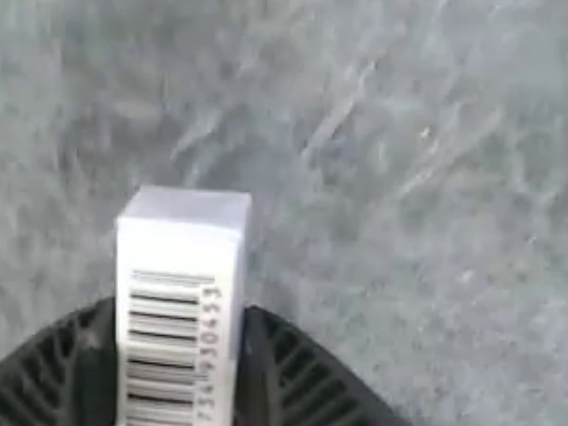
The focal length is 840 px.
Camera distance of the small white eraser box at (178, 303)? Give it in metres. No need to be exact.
0.12

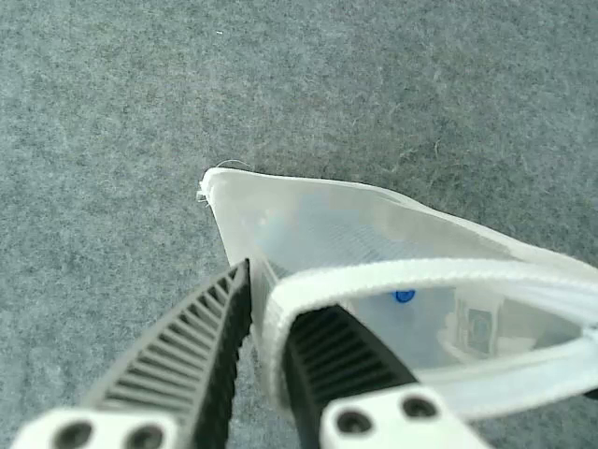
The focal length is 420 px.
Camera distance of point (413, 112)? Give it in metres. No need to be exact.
0.30

